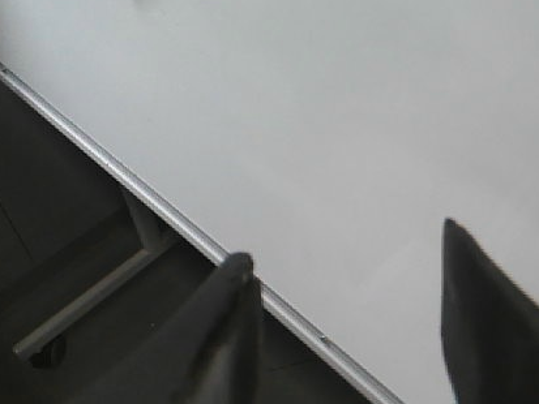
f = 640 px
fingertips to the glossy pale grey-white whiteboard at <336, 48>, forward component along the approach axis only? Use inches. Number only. 13.7
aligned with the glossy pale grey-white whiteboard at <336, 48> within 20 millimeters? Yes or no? no
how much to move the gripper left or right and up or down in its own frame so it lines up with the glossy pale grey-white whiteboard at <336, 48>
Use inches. left 0.4, then down 1.7
